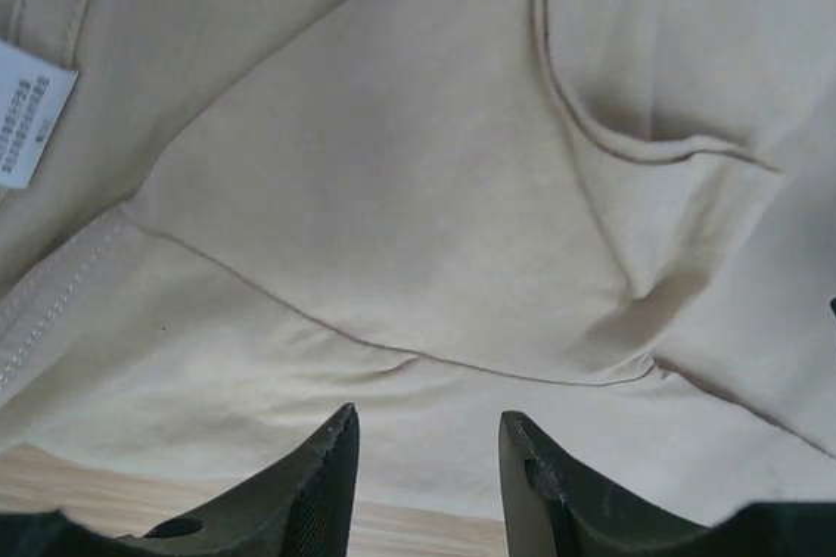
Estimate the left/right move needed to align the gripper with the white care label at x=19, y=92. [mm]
88 millimeters to the left
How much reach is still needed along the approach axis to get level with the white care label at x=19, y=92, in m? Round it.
0.04 meters
